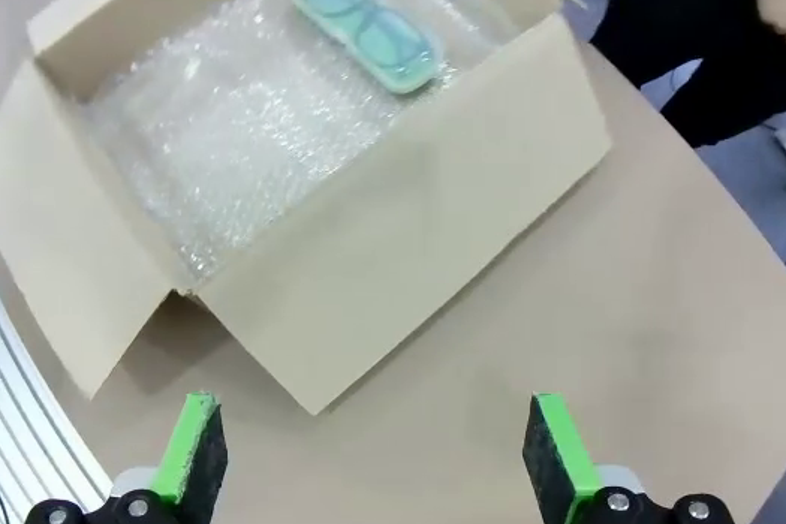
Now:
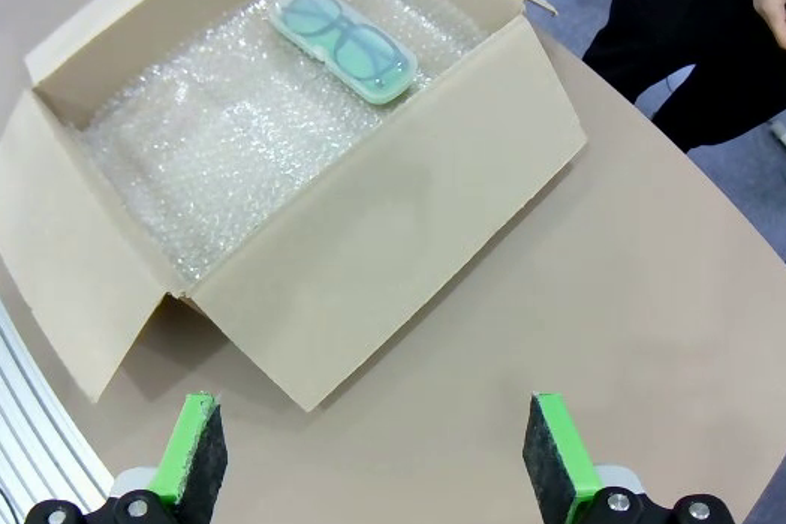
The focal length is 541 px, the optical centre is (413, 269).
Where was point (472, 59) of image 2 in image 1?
[504, 56]
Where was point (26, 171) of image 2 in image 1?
[23, 147]
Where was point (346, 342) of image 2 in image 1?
[358, 345]
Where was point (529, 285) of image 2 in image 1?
[545, 292]
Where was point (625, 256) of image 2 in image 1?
[642, 268]
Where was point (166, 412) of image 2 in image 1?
[166, 408]
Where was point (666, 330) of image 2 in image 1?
[679, 345]
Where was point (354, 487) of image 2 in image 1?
[357, 492]
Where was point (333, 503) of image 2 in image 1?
[334, 508]
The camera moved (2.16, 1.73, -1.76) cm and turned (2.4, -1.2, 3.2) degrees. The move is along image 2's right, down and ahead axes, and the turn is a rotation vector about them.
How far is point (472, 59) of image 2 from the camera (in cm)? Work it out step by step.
Match in image 1: (504, 56)
Lens distortion: too large to triangulate
Depth ≈ 39.4 cm
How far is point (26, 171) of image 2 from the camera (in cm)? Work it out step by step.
Match in image 1: (23, 147)
Lens distortion: too large to triangulate
Depth ≈ 35.4 cm
